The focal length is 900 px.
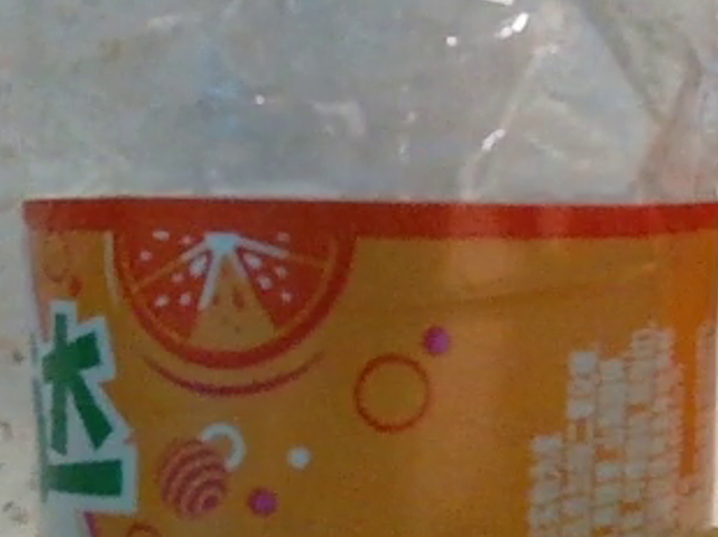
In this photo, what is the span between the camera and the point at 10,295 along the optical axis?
134 mm

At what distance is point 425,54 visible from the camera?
12.8 centimetres

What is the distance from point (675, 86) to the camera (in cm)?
13.4

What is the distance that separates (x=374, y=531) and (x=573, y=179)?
82 millimetres

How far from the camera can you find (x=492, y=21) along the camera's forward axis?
12.9cm

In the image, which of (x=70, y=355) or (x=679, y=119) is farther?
(x=679, y=119)

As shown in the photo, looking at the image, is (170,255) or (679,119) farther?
(679,119)

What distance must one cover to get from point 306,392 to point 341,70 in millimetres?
78

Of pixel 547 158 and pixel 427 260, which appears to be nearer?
pixel 427 260

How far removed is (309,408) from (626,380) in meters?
0.024

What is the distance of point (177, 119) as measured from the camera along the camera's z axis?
0.425 ft

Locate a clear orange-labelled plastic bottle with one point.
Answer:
[364,427]

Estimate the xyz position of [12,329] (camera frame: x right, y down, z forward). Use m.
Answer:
(-0.050, 0.009, 0.134)

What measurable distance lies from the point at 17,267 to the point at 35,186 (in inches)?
0.48

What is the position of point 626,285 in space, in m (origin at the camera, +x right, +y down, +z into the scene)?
(0.019, 0.001, 0.064)

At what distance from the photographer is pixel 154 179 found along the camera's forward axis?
5.16 inches

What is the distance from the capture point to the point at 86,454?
62 millimetres

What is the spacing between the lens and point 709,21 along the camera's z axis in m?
0.136
